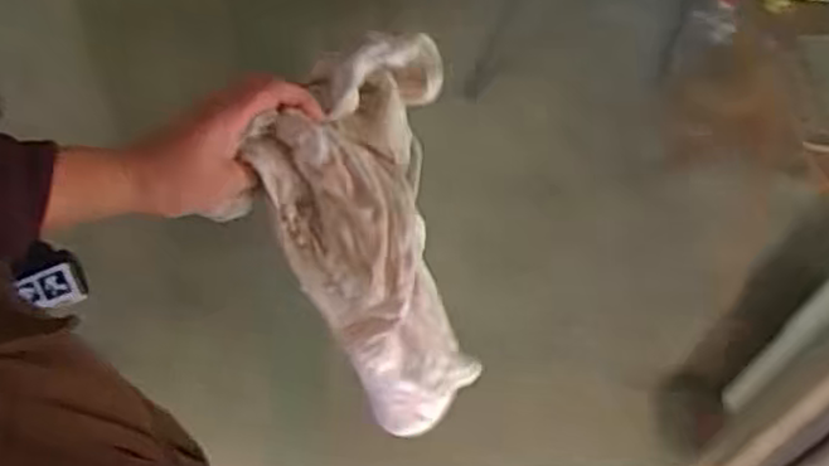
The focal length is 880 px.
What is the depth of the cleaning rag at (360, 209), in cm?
60.6
